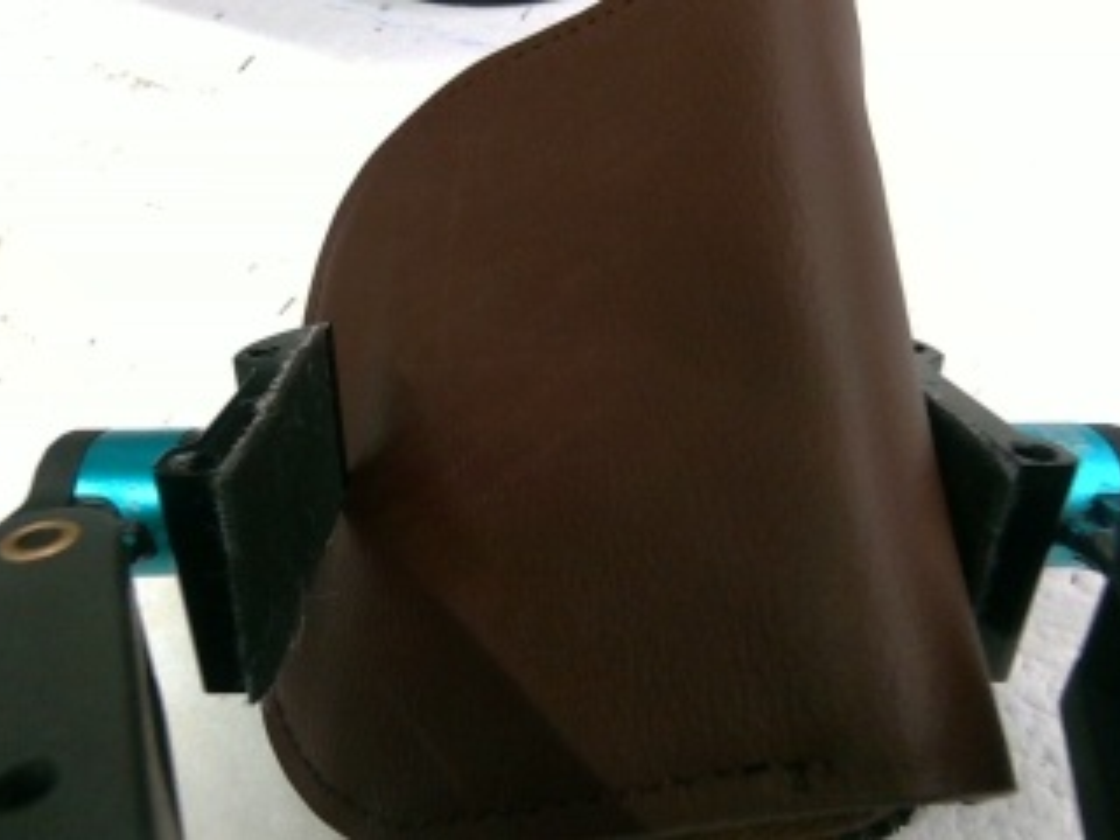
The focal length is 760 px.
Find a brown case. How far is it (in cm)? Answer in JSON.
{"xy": [635, 642], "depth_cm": 8.0}
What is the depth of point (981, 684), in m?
0.070
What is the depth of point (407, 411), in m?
0.104
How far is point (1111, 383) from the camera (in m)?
0.107
